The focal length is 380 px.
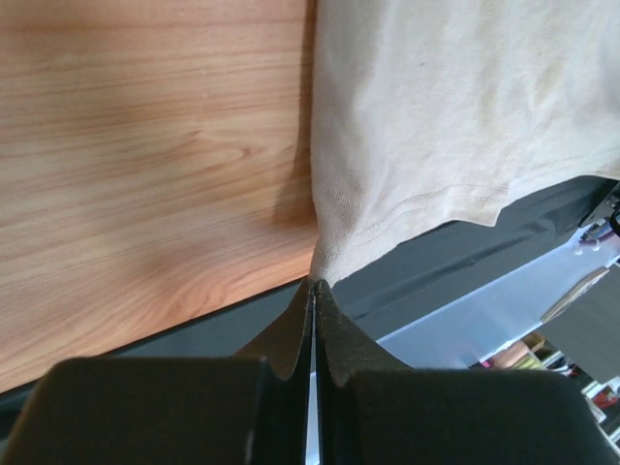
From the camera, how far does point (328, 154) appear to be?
127mm

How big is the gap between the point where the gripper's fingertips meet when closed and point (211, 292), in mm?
42

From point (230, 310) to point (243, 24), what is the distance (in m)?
0.119

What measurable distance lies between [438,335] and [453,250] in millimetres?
177

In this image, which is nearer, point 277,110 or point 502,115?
point 277,110

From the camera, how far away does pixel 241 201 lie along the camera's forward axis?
127 mm

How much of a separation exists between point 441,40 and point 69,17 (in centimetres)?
10.1

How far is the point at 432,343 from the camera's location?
0.404m

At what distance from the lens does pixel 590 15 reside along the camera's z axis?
0.148 meters

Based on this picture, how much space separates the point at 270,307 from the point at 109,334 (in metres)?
0.070

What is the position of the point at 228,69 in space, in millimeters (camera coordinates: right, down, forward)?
(-22, -41, 93)

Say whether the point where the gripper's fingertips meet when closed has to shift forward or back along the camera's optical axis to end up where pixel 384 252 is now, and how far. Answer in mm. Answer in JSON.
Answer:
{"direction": "forward", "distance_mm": 36}

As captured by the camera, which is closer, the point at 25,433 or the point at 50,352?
the point at 25,433

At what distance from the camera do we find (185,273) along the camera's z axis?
139 millimetres

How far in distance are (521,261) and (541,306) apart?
1.223ft

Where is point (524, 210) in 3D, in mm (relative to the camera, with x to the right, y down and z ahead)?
(148, -18, 267)

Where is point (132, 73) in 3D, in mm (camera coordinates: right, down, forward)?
(-41, -36, 83)

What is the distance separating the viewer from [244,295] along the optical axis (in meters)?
0.170

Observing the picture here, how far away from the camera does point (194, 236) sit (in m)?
0.128

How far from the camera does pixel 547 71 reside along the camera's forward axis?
158mm

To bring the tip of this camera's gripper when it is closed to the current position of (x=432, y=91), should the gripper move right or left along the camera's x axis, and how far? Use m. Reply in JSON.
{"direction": "right", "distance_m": 0.042}

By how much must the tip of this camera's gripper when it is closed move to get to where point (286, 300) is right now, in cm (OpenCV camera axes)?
(-1.4, 1.2, 3.9)

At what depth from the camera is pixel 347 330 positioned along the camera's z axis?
9.2cm

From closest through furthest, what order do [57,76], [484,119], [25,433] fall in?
[25,433] < [57,76] < [484,119]

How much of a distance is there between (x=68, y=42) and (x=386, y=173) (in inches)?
4.18

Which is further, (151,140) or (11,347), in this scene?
(11,347)

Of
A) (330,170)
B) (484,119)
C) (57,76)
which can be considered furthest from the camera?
(484,119)
